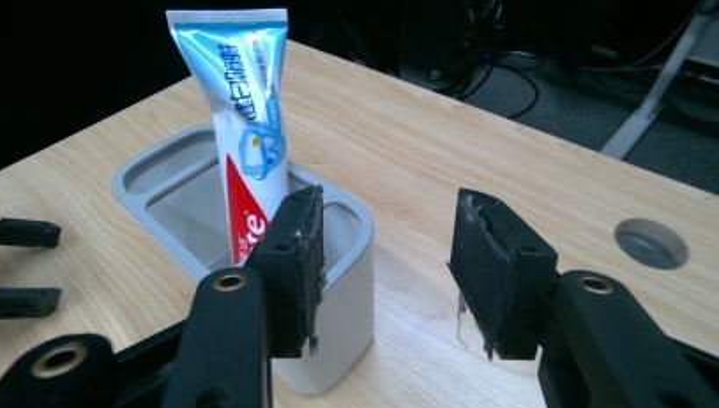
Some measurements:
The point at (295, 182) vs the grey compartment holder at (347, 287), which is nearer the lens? The grey compartment holder at (347, 287)
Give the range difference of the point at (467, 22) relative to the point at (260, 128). 134.1 centimetres
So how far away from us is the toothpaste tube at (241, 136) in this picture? 19.7 centimetres
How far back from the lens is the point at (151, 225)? 18.7 centimetres
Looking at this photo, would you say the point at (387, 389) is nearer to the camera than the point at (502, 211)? No
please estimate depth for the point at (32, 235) 31.1 centimetres
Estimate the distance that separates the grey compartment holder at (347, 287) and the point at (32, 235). 29.5 centimetres
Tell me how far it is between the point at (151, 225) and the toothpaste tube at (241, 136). 6.2 centimetres
